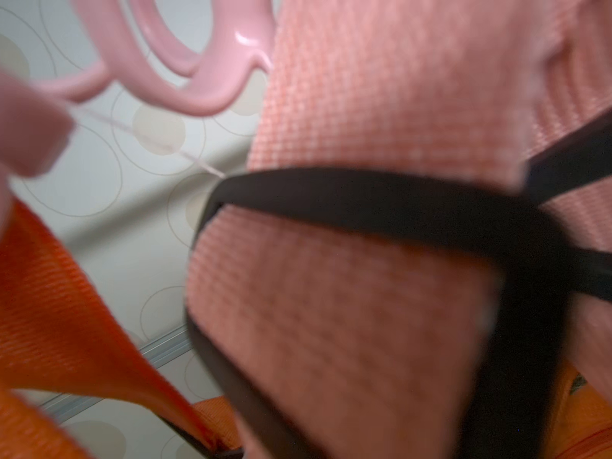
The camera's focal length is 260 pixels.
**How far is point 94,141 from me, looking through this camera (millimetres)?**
approximately 312 millimetres

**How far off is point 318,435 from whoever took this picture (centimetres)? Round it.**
approximately 4 centimetres

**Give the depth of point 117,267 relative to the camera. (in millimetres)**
approximately 354 millimetres

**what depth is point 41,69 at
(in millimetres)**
approximately 288 millimetres

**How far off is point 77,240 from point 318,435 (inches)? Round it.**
approximately 16 inches

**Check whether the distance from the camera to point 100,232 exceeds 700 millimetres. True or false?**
false

